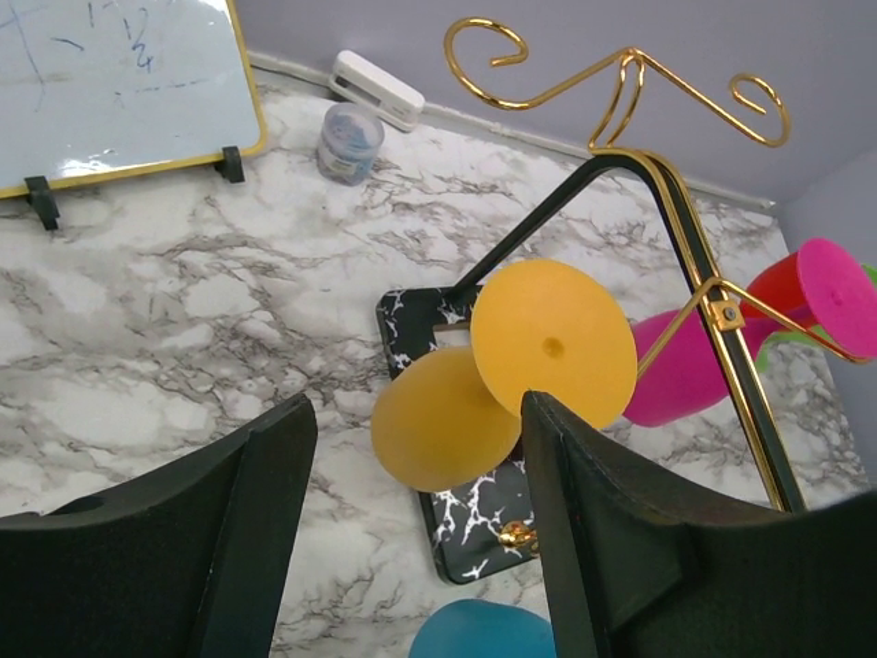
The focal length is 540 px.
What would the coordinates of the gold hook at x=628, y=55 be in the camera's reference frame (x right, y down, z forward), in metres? [0.106, -0.161, 0.306]
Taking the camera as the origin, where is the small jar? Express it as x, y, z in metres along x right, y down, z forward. [-0.088, -0.190, 0.514]
